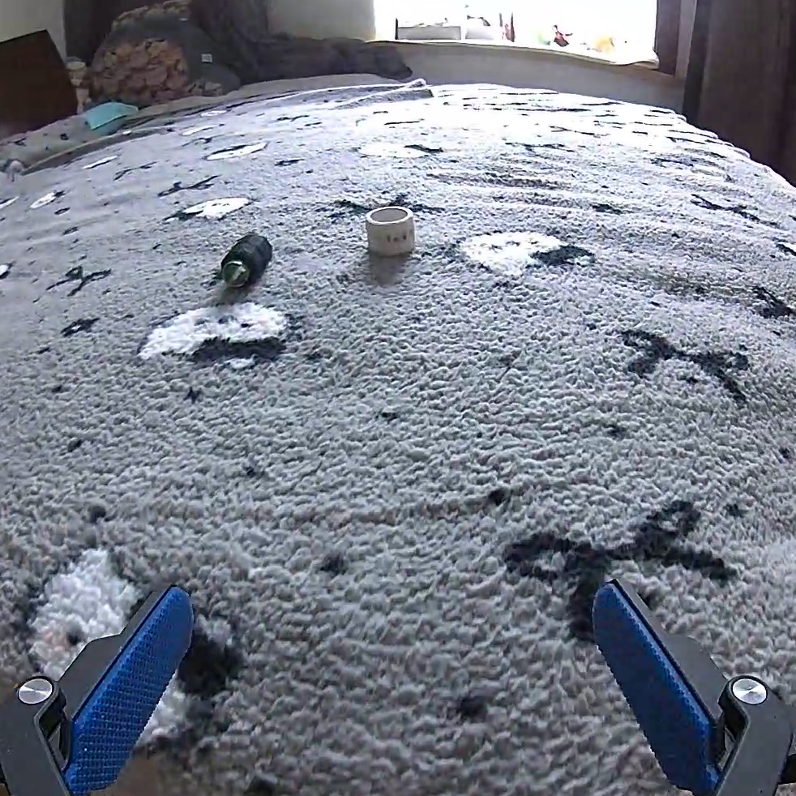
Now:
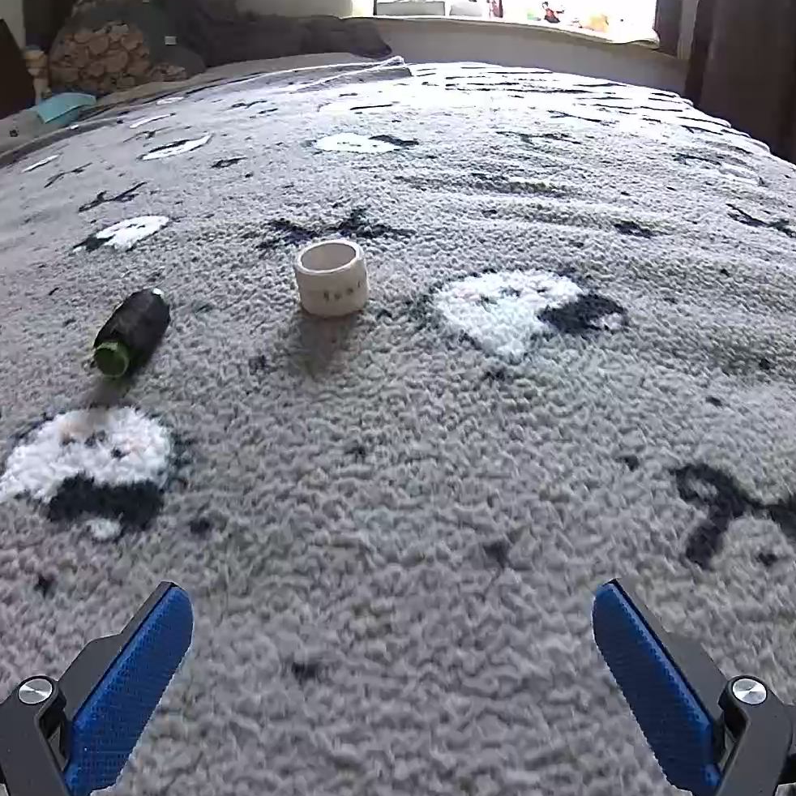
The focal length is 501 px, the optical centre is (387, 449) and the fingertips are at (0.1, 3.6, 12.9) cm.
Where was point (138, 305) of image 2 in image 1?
[252, 241]
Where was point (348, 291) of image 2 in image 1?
[403, 237]
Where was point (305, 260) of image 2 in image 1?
[371, 218]
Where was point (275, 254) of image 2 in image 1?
[343, 221]
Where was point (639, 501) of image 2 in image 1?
[594, 343]
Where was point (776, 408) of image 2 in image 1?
[705, 312]
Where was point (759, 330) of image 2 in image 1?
[698, 270]
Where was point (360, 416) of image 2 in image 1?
[415, 303]
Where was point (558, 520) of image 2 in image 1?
[542, 349]
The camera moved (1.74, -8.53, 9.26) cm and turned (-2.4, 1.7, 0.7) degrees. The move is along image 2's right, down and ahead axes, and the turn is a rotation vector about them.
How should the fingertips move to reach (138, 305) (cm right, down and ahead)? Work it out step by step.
Match in image 1: (252, 241)
Lens distortion: too large to triangulate
Estimated depth ≈ 21.5 cm
Right of the camera ≈ -12.1 cm
Down from the camera ≈ -7.0 cm
From the fingertips = (right, down, depth) − fingertips = (-12.1, -7.0, 21.5) − (0.1, 3.6, 12.9) = (-12.2, -10.6, 8.6) cm
If I closed now, would that point be between the fingertips? no
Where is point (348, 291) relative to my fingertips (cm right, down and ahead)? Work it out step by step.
Match in image 1: (403, 237)
Lens distortion: too large to triangulate
Estimated depth ≈ 22.0 cm
Right of the camera ≈ -1.8 cm
Down from the camera ≈ -7.2 cm
From the fingertips = (right, down, depth) − fingertips = (-1.8, -7.2, 22.0) − (0.1, 3.6, 12.9) = (-1.9, -10.8, 9.1) cm
If I closed now, would that point be between the fingertips? no
